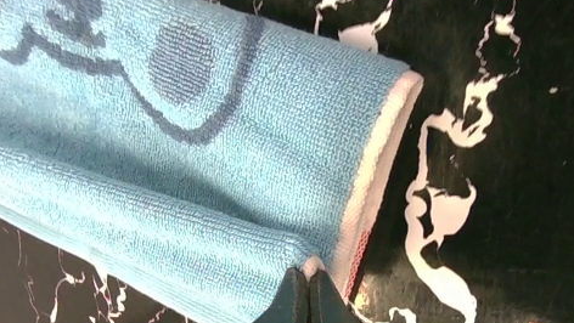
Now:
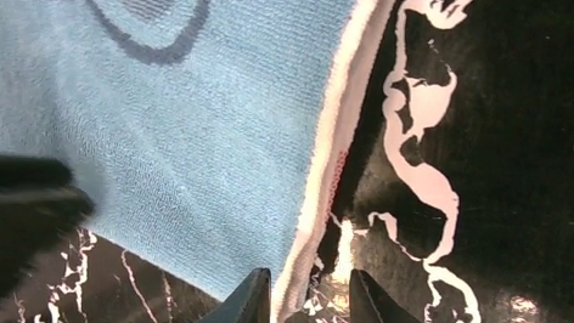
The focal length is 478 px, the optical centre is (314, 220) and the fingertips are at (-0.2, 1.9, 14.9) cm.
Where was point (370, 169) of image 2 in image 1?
[391, 268]
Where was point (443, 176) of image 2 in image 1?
[462, 280]
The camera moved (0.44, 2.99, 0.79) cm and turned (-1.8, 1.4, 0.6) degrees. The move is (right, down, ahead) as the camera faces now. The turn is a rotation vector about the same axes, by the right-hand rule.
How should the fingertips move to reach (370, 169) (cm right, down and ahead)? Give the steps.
In image 1: (391, 268)
Lens distortion: small
With the camera's turn undone = (391, 268) rotated by (1.8, -1.4, -0.6) degrees = (379, 252)
Shift in y = 252 - 169 = 83 px
Pixels from centre = 252 - 220 = 32 px
Depth = (focal length * move down - pixels from centre * move ahead) / shift = (478 * 2.99 - 32 * 0.79) / 83 = (1429.22 - 25.28) / 83 = 1403.94 / 83 = 16.9 cm
Right of the camera = (x - centre x) * depth / focal length = (370 - 314) * 16.9 / 478 = 2.0 cm
Down from the camera = (y - centre y) * depth / focal length = (169 - 220) * 16.9 / 478 = -1.8 cm
From the fingertips = (right, down, depth) - fingertips = (2.0, -1.8, 16.9) - (-0.2, 1.9, 14.9) = (2.2, -3.7, 2.0) cm
Would closing now pinch that exact spot? no
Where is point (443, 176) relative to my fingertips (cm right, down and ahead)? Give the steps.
In image 1: (462, 280)
Lens distortion: small
With the camera's turn undone = (462, 280) rotated by (1.8, -1.4, -0.6) degrees = (449, 263)
Shift in y = 263 - 176 = 87 px
Pixels from centre = 263 - 220 = 43 px
Depth = (focal length * move down - pixels from centre * move ahead) / shift = (478 * 2.99 - 43 * 0.79) / 87 = (1429.22 - 33.97) / 87 = 1395.25 / 87 = 16.0 cm
Right of the camera = (x - centre x) * depth / focal length = (443 - 314) * 16.0 / 478 = 4.3 cm
Down from the camera = (y - centre y) * depth / focal length = (176 - 220) * 16.0 / 478 = -1.5 cm
From the fingertips = (right, down, depth) - fingertips = (4.3, -1.5, 16.0) - (-0.2, 1.9, 14.9) = (4.5, -3.4, 1.1) cm
Would closing now pinch that exact spot? no
